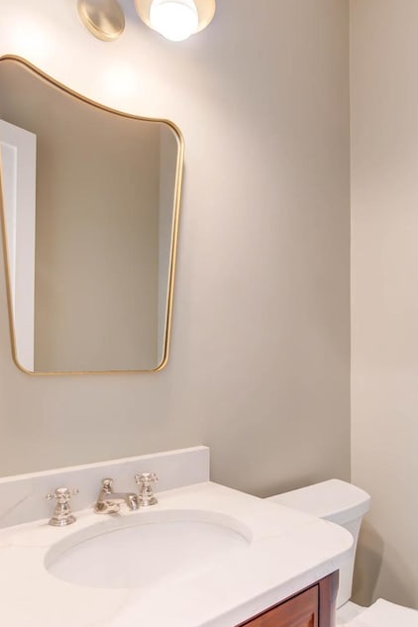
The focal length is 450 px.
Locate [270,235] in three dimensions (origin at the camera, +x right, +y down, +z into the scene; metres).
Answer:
(0.21, -0.26, 1.53)

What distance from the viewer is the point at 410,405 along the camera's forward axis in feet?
5.23

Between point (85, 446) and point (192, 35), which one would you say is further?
point (192, 35)

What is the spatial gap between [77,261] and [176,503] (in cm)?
64

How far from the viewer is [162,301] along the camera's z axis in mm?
1230

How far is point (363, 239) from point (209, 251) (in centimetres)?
78

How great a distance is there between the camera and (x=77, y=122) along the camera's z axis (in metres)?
1.12

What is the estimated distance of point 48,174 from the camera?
1.09 m

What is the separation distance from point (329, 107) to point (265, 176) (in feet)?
1.69

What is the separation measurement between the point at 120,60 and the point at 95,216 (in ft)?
1.34

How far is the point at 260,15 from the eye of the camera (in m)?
1.54

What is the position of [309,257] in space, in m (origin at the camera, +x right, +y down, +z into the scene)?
(0.38, -0.21, 1.66)

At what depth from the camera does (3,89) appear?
39.9 inches

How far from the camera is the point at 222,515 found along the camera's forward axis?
989mm

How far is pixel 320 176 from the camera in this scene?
1725mm

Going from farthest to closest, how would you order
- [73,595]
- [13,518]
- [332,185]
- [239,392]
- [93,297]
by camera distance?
1. [332,185]
2. [239,392]
3. [93,297]
4. [13,518]
5. [73,595]

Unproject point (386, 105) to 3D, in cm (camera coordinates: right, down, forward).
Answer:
(69, -80, 175)

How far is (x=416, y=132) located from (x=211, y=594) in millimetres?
1665

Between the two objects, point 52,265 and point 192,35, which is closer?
point 52,265

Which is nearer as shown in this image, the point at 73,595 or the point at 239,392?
the point at 73,595

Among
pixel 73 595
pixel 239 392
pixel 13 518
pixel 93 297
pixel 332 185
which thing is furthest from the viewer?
pixel 332 185

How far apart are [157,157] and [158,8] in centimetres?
35

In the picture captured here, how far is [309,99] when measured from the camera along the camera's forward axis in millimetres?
1698
